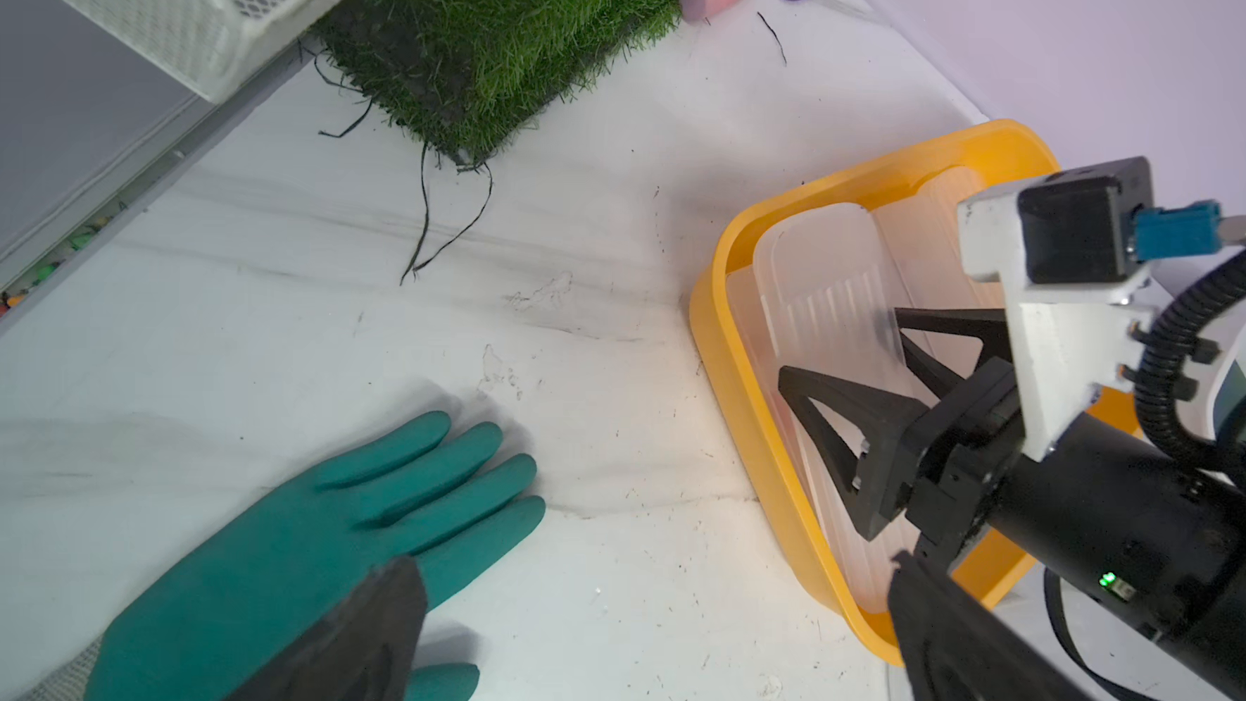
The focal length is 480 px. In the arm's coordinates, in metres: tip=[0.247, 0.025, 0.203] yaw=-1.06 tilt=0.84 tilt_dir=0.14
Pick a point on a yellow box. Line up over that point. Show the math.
Yellow box: at (1002, 149)
Going straight down, the gripper lands at: (547, 515)
Offset right in the picture: about 0.347 m
Offset up in the picture: about 0.256 m
Picture right, in the arm's axes = (cos(yaw), sin(yaw)) = (cos(-1.06), sin(-1.06)) = (0.489, -0.872)
Picture up, in the arm's axes = (-sin(yaw), cos(yaw)) = (0.872, 0.489)
Move = offset right * picture right + offset up * picture up = 0.347 * (0.489, -0.872) + 0.256 * (0.872, 0.489) = (0.393, -0.177) m
Goal = tip + move = (0.247, 0.025) + (0.393, -0.177) = (0.640, -0.152) m
Distance to move = sqrt(0.393^2 + (-0.177)^2) = 0.431 m
Lined up to begin with (within 0.02 m)? 0.431 >= 0.02, so no
